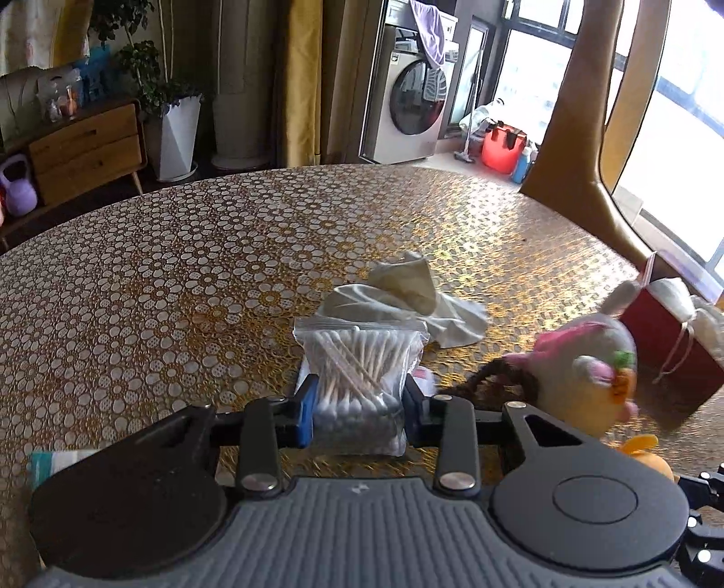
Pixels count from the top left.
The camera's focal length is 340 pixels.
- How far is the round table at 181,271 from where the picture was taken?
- 290 mm.
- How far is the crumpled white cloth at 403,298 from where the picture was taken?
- 271 mm.
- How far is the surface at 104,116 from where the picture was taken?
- 888 mm.
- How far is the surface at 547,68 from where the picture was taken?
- 1740 mm.
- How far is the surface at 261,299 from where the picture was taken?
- 279 mm.
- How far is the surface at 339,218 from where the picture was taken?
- 386 mm.
